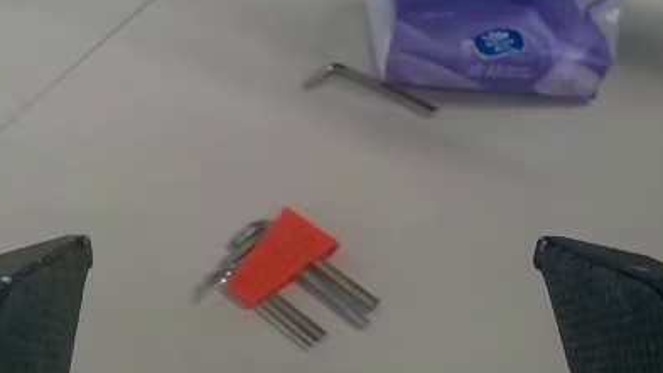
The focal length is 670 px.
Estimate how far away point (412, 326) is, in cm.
27.2
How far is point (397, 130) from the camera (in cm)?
35.0
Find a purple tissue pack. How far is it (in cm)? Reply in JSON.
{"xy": [474, 19], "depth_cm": 34.8}
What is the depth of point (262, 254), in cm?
28.9
